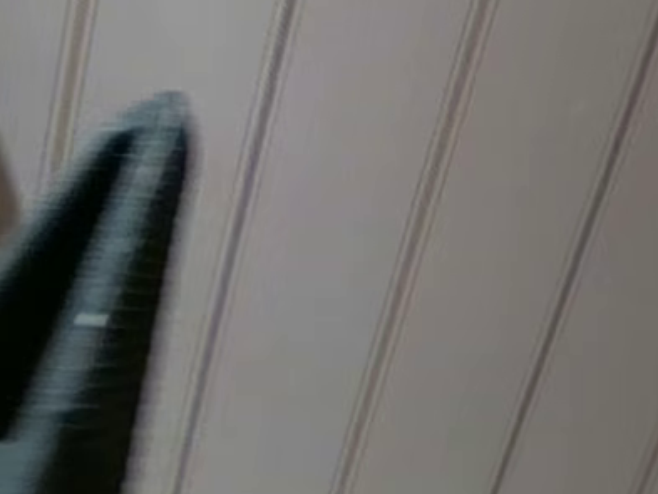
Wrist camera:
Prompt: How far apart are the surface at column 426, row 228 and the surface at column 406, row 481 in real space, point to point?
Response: 204 millimeters

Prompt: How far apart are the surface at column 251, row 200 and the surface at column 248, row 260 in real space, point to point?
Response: 45 millimeters

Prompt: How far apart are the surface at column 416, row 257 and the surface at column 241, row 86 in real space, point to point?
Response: 159 millimeters

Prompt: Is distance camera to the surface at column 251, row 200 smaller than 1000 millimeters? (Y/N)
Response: Y

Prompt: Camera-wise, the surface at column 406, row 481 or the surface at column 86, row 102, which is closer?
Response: The surface at column 86, row 102

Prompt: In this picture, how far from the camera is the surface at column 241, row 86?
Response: 631 millimeters

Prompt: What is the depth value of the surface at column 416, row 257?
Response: 694 millimeters

